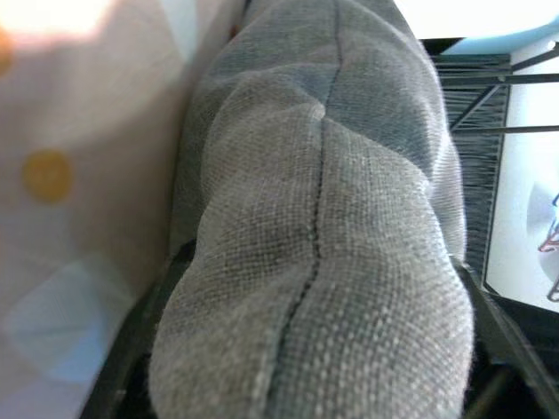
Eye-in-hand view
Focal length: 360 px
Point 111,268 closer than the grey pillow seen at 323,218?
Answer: no
